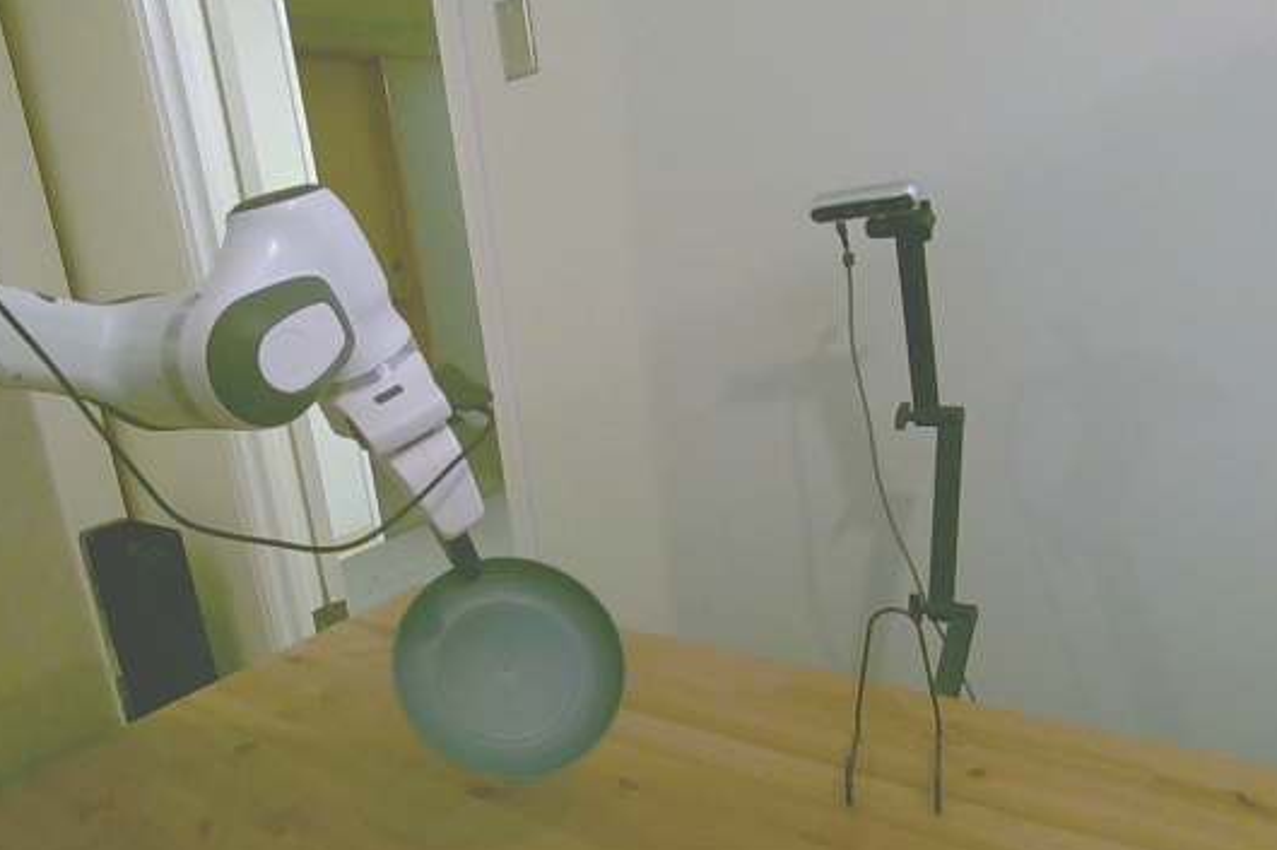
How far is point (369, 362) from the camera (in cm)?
67.0
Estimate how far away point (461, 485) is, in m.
0.67
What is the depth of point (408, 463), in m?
0.66
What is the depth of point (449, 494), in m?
0.67
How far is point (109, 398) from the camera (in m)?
0.64
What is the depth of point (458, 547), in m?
0.79
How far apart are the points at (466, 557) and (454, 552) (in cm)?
1.4
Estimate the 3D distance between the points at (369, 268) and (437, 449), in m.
0.14
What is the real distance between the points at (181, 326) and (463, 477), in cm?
21.1
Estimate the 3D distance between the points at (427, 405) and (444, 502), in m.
0.07
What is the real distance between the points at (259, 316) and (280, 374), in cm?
3.8
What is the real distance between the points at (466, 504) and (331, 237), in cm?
20.7
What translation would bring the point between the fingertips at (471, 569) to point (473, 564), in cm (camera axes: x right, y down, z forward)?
0.3, -0.5, -1.1
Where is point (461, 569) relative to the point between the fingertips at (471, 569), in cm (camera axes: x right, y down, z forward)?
-0.7, -0.1, -1.5
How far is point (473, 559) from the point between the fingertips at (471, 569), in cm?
1.7
